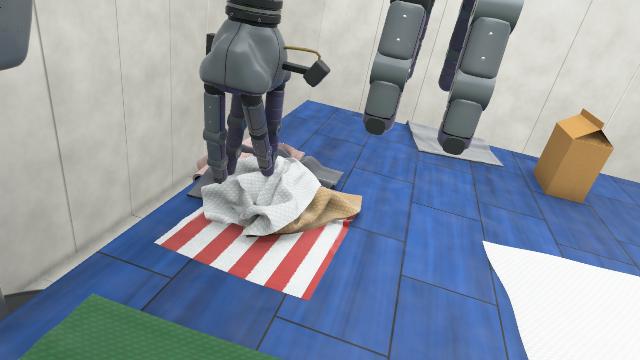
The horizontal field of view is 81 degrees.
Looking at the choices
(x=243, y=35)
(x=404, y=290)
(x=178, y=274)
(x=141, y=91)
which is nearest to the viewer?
(x=243, y=35)

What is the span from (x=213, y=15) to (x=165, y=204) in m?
1.619

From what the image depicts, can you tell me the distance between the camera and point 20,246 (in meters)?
1.212

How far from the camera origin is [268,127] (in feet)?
1.614

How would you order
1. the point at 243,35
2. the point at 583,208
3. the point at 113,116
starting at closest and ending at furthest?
the point at 243,35 → the point at 583,208 → the point at 113,116

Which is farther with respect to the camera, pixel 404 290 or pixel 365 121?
pixel 404 290

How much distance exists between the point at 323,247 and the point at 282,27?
1.810 m

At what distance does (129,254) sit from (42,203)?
104.2 cm

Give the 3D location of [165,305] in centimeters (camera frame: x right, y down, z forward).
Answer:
(-16.7, 13.6, 40.5)

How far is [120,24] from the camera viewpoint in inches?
53.18

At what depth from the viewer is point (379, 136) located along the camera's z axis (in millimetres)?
1000

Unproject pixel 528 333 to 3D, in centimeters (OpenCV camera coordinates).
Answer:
(25.5, 18.7, 45.7)

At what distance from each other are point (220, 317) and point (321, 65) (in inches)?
11.51

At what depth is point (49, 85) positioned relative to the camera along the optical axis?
1.154 meters

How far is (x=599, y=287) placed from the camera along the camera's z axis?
1.858ft

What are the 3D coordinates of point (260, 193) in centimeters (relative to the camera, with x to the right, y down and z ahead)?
(-9.2, 2.1, 57.7)

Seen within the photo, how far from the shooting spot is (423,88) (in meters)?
1.995

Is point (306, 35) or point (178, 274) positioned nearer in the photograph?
point (178, 274)

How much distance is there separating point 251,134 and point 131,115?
1.300 meters

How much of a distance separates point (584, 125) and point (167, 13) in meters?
1.544

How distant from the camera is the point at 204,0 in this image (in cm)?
179.2

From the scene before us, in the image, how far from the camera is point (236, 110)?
482 mm

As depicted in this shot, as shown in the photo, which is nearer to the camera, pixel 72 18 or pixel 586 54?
pixel 72 18
